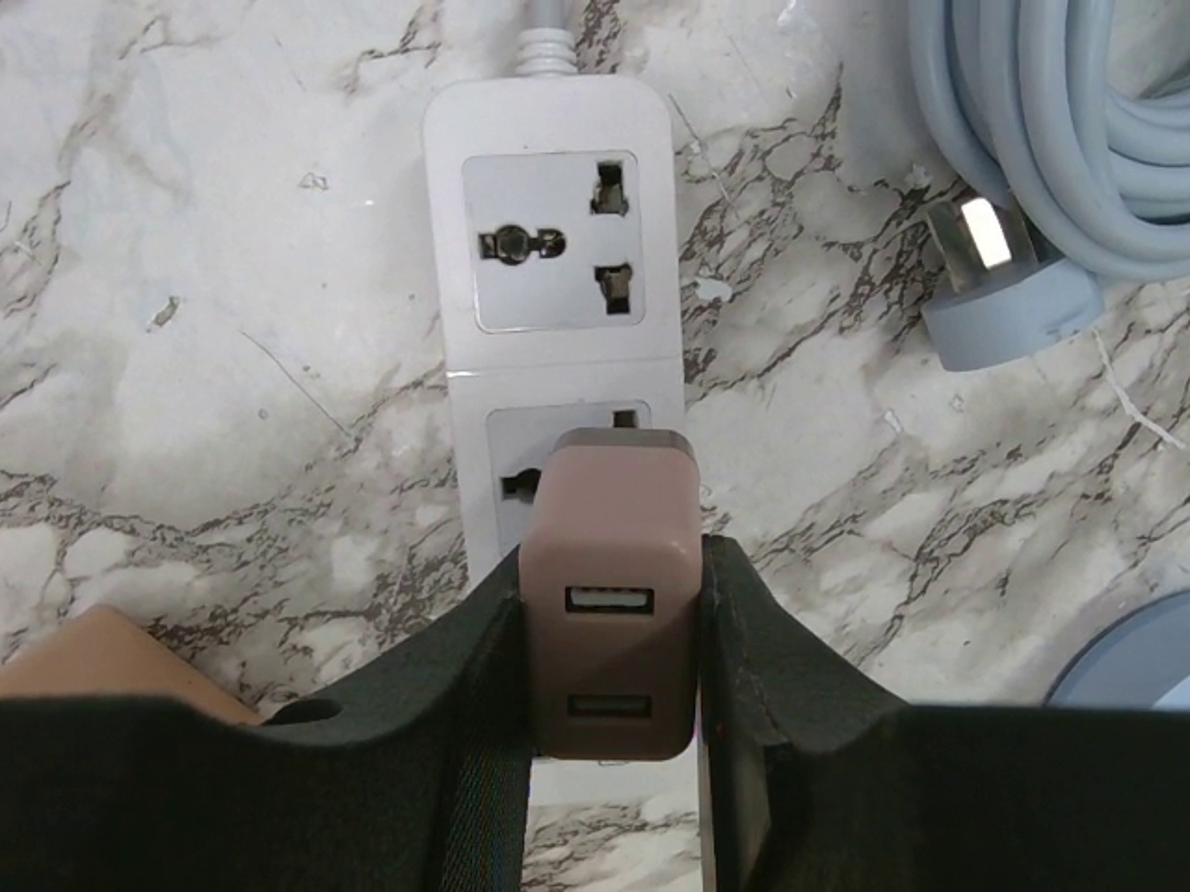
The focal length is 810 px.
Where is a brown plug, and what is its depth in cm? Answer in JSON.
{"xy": [612, 539], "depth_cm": 10.9}
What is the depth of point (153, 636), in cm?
20.1
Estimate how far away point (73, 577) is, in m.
0.20
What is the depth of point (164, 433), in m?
0.19
